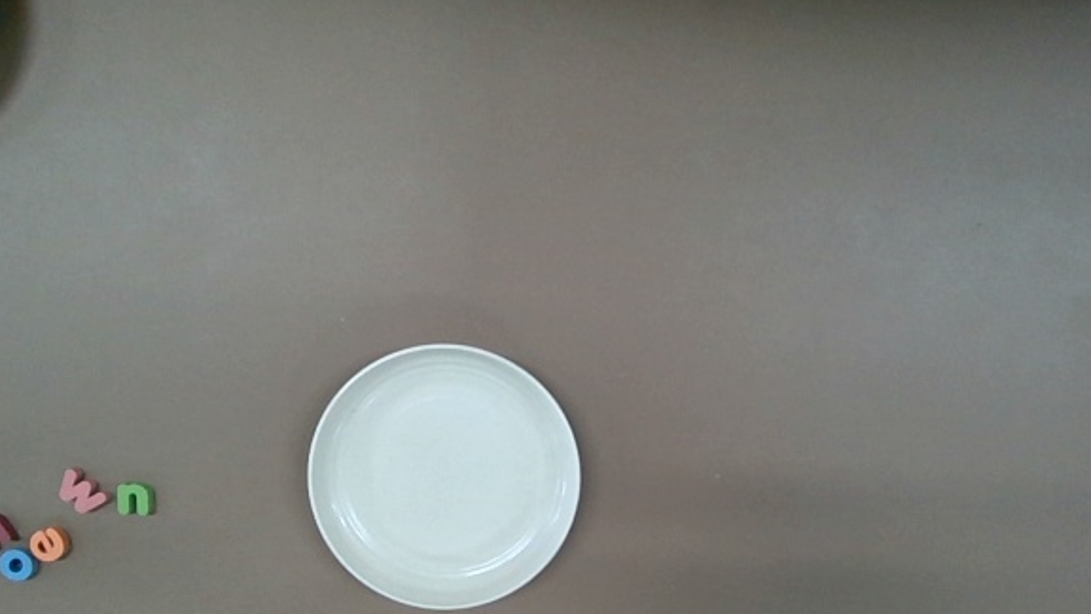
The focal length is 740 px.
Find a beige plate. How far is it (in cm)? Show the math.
Pixel: (444, 476)
Opposite edges: (307, 477), (580, 477)
Apparent span = 580 - 307 = 273 px
Real span ≈ 20.0 cm
Distance = focal length * real span / apparent span = 740 * 20.0 / 273 = 54.2 cm
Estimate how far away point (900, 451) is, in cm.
56.4
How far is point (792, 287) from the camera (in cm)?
54.7
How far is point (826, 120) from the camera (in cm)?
53.2
